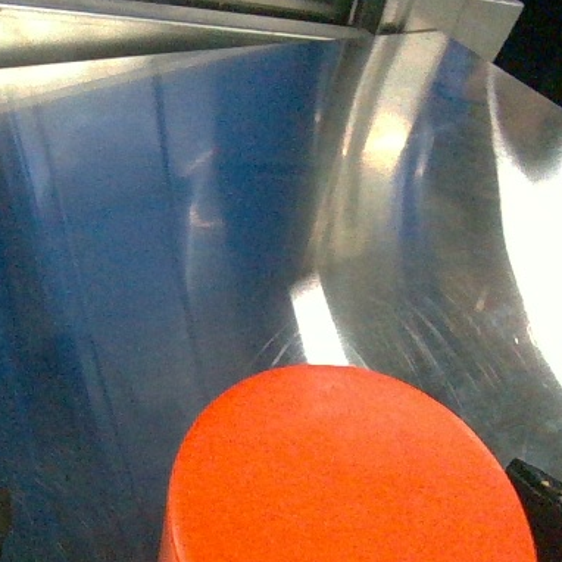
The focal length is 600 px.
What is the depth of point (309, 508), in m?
0.069
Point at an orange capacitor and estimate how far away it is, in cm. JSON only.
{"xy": [347, 531], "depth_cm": 6.7}
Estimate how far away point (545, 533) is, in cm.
8.5
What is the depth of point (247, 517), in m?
0.068
